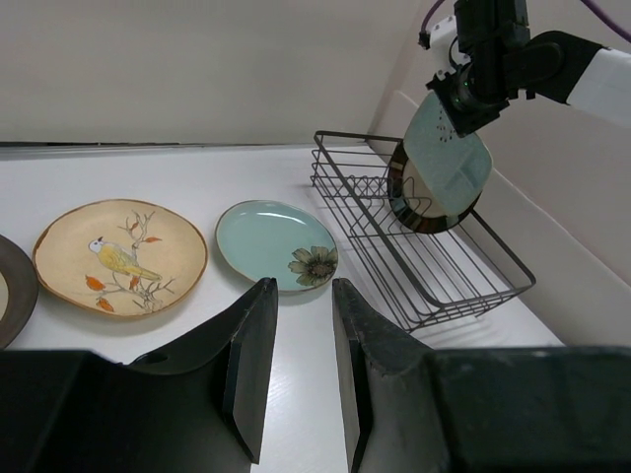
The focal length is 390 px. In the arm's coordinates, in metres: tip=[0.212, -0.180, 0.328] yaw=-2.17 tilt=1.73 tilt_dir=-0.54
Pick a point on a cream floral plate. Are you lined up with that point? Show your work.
Cream floral plate: at (118, 256)
Going straight down, the gripper lands: below the picture
Error right in the picture ≈ -0.160 m
Error up in the picture ≈ 0.260 m
Picture right, in the arm's axes = (cos(yaw), sin(yaw)) = (cos(-2.17), sin(-2.17)) = (-0.564, -0.826)
Picture up, in the arm's axes = (-sin(yaw), cos(yaw)) = (0.826, -0.564)
Move = error right * picture right + error up * picture up = -0.160 * (-0.564, -0.826) + 0.260 * (0.826, -0.564) = (0.305, -0.014) m
New position = tip + move = (0.212, -0.180) + (0.305, -0.014) = (0.517, -0.194) m
Length of the move = sqrt(0.305^2 + (-0.014)^2) = 0.305 m
Lined up (within 0.02 m)? 0.305 >= 0.02, so no
